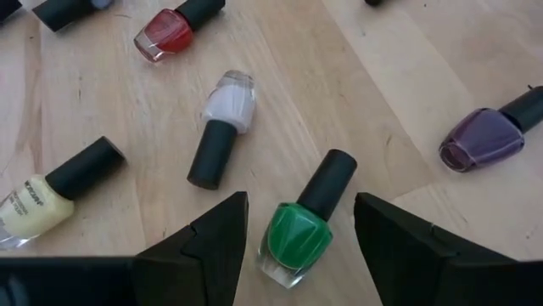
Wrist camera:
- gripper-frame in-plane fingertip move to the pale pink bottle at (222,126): left: 35mm, then up: 22mm
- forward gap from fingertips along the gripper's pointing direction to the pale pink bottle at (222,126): 34mm
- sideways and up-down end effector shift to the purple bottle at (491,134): right: 90mm, then up: 20mm
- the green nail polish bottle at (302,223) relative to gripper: right: 1mm, then down: 8mm, then back: 3mm
